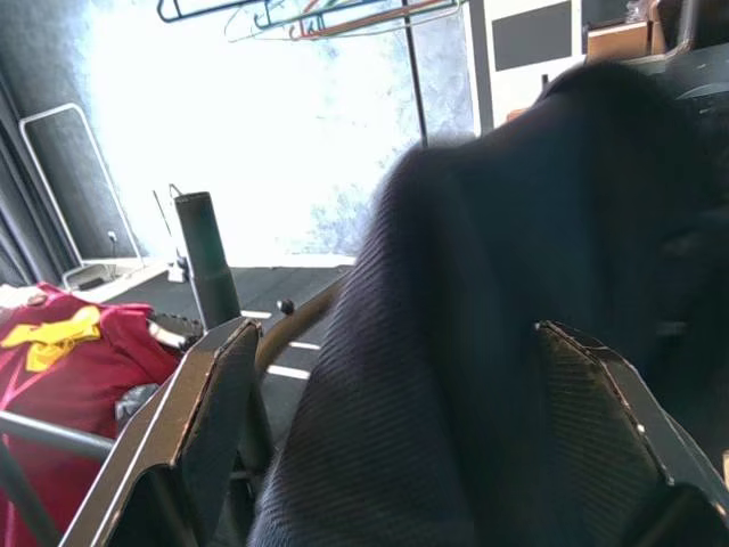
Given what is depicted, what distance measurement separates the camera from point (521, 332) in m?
0.099

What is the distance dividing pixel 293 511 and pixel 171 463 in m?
0.032

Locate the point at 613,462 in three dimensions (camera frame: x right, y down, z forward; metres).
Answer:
(0.038, 0.030, 0.072)

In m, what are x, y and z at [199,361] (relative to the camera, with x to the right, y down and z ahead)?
(-0.030, 0.016, 0.082)

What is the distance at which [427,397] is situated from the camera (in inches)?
3.30

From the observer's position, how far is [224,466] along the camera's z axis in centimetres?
8.0

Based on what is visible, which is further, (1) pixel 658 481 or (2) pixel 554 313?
(2) pixel 554 313

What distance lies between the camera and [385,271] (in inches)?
3.58

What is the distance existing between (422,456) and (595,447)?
3.0cm

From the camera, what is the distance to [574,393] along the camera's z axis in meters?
0.085

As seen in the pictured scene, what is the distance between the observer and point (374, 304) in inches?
3.53

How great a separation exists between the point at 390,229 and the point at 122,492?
0.200 feet

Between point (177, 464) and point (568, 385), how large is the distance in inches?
2.69

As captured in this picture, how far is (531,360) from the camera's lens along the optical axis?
9.7 cm

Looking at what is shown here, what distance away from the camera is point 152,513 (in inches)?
2.50

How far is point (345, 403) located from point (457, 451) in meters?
0.025

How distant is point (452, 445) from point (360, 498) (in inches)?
0.80

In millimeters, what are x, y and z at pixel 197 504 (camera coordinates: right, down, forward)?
(-27, 37, 72)

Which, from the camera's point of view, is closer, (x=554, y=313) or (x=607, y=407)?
(x=607, y=407)

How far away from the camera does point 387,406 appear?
84 mm
